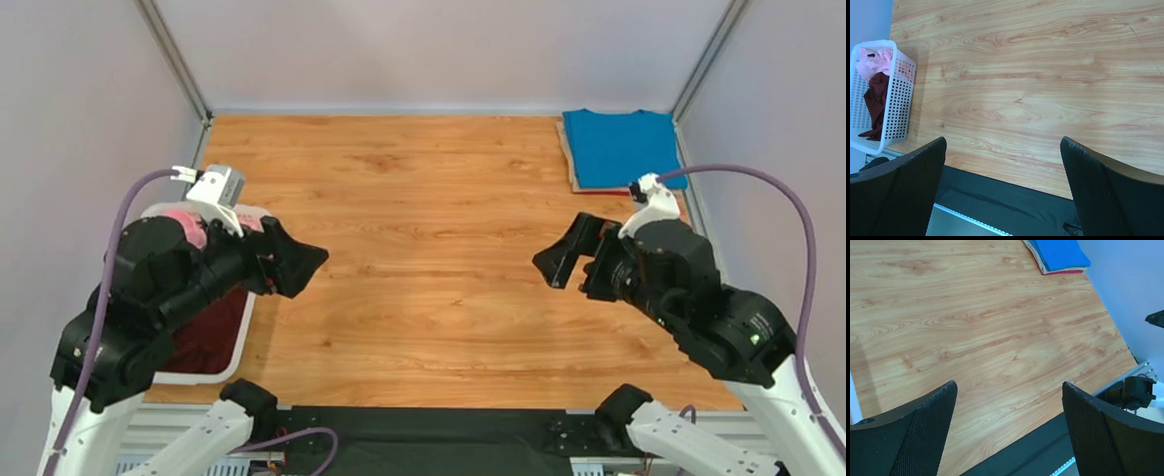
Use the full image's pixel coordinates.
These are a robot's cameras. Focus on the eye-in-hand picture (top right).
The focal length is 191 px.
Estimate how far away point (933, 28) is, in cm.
63.5
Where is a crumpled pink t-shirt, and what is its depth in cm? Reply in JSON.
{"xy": [874, 59], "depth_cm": 62.2}
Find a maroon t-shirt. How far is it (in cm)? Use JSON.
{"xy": [877, 103], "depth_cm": 67.9}
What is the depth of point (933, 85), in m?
0.616
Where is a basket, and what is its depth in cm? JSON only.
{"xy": [899, 98], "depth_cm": 59.7}
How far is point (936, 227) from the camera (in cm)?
56.9
